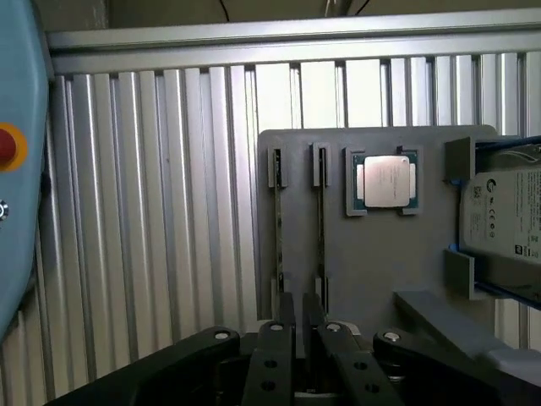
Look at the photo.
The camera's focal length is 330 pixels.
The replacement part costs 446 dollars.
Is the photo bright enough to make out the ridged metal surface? Yes, the ridged metal surface is well lit and easy to see.
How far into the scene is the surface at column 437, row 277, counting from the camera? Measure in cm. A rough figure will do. 29
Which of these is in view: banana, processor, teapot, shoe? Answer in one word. Processor
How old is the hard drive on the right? Can't tell from the photo.
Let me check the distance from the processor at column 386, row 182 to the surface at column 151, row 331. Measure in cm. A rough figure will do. 25
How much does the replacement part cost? The replacement part costs 446 dollars.
